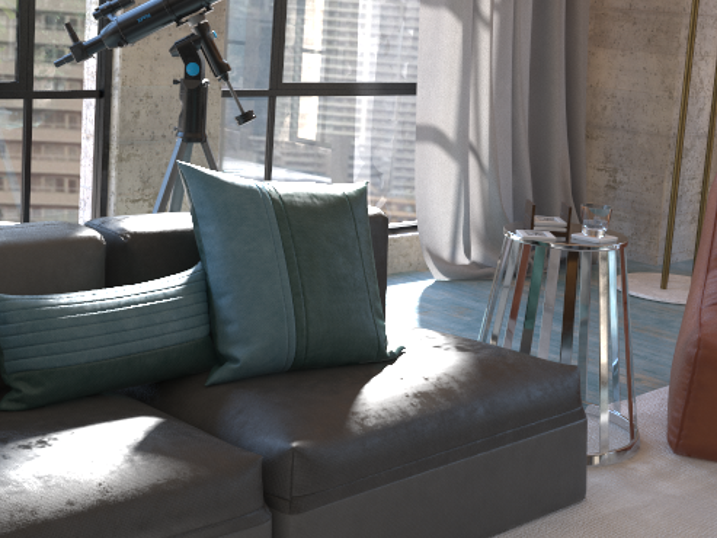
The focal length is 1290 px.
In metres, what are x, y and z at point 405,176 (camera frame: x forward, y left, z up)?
(5.84, -0.21, 0.42)

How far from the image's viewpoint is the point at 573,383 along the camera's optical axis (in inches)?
127

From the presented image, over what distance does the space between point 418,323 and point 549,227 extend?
1410 millimetres

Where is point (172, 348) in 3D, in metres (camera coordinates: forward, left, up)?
(2.81, 0.40, -0.17)

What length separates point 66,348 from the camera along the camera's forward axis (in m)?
2.63

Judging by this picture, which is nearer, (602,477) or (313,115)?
(602,477)

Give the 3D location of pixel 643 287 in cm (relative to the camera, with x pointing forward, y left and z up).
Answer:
(578, -129, -8)

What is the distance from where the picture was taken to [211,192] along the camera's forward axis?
9.66 ft

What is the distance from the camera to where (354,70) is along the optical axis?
5486 mm

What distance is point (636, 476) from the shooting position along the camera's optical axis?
352 centimetres

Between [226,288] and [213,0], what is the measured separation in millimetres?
1418

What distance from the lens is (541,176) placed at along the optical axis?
5.97 metres

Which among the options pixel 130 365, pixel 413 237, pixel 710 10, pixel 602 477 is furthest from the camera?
pixel 710 10

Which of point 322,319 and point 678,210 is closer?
point 322,319

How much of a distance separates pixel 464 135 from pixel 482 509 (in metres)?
2.85

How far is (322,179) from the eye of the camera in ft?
18.0

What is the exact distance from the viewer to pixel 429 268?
5694 millimetres

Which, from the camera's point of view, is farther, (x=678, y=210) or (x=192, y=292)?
(x=678, y=210)

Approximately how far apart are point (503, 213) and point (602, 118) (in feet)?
3.72

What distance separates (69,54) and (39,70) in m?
0.40

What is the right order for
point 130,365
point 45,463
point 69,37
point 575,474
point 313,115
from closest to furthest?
point 45,463, point 130,365, point 575,474, point 69,37, point 313,115

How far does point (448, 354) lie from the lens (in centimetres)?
317

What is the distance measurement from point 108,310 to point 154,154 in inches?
83.5
